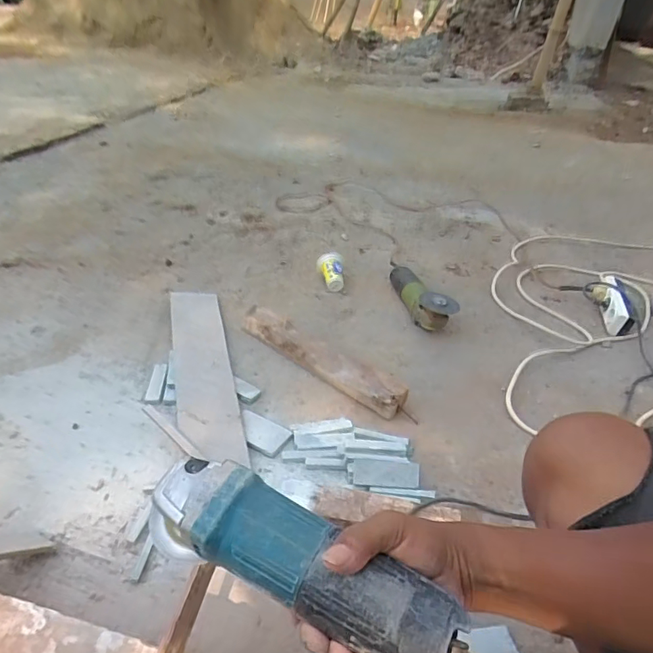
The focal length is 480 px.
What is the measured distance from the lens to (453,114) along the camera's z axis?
246.5 cm

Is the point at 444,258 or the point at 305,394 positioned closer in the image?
the point at 305,394

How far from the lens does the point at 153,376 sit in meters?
0.894

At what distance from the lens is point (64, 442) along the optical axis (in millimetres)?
762

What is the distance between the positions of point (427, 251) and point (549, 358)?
0.507 metres

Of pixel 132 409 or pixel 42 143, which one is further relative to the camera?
pixel 42 143

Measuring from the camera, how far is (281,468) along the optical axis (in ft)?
2.483

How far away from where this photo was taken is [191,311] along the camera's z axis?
41.54 inches

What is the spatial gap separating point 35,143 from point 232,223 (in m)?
1.240

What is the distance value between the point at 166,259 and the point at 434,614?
1141 mm

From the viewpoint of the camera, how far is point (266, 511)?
343 mm

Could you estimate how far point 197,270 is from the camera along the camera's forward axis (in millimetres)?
1243

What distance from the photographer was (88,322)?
1033 millimetres

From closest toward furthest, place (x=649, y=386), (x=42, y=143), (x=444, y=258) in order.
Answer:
(x=649, y=386) → (x=444, y=258) → (x=42, y=143)

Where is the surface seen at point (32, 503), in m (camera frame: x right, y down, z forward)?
(-0.409, 0.247, 0.673)

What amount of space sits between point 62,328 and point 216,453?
1.616 feet

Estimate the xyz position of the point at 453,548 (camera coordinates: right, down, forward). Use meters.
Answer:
(0.090, 0.157, 0.343)

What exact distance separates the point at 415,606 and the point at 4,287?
3.891ft

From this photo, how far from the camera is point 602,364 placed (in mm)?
1018

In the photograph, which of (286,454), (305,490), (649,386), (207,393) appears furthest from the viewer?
(649,386)

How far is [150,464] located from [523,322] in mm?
852

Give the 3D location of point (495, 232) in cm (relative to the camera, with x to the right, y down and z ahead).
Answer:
(53.6, -29.8, 153.4)

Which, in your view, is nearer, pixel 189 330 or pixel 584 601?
pixel 584 601
